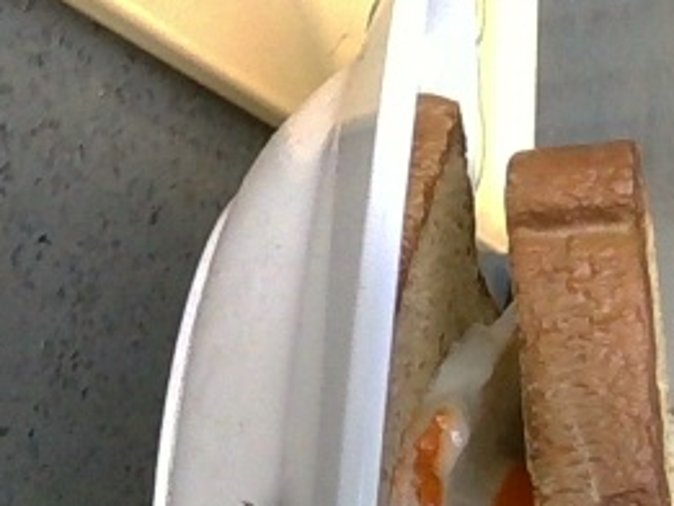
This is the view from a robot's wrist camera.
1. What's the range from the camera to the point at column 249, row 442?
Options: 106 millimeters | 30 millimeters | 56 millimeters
106 millimeters
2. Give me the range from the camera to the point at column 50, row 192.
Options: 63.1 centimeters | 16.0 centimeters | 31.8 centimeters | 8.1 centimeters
16.0 centimeters
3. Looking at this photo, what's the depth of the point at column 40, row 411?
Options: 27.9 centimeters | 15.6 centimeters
15.6 centimeters
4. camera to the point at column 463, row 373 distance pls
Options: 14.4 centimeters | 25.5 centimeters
14.4 centimeters
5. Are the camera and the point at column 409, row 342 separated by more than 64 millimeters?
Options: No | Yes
Yes
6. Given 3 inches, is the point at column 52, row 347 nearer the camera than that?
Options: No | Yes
No
